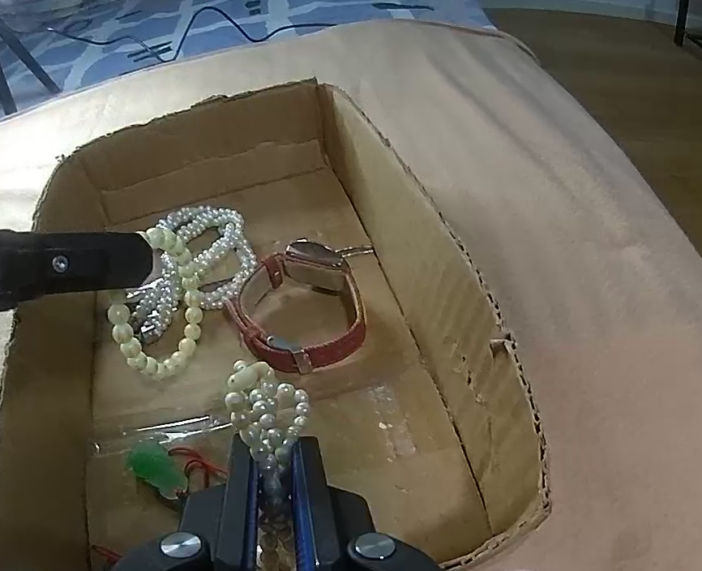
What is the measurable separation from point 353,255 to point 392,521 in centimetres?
13.9

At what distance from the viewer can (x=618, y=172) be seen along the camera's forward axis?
12.55 inches

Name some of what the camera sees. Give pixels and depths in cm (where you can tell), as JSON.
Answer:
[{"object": "green pendant", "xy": [151, 468], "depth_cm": 17.8}, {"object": "red-strap watch", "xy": [303, 312], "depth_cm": 24.0}, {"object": "box floor", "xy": [164, 397], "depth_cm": 21.1}, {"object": "small pearl bracelet", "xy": [270, 397]}]

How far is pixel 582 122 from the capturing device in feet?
1.210

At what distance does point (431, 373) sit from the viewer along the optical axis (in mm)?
209

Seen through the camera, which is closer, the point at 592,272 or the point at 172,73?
the point at 592,272

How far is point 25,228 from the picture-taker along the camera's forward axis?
0.316 m

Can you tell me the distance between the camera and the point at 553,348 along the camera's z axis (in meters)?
0.225

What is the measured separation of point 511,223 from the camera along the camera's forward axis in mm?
281

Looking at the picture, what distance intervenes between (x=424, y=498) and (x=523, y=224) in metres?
0.172

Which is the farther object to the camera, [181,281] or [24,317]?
[181,281]

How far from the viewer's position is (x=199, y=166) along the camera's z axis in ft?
0.969

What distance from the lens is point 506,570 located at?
0.160 m

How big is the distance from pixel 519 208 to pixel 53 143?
0.408 meters

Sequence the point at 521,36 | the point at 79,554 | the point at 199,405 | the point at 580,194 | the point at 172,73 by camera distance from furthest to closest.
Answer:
the point at 521,36 > the point at 172,73 > the point at 580,194 > the point at 199,405 > the point at 79,554

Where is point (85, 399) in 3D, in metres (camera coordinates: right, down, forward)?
(-0.122, 0.053, 0.204)

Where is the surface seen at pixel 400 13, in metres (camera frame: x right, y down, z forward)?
(0.075, -0.347, 0.572)

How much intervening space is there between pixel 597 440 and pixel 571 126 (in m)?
0.262
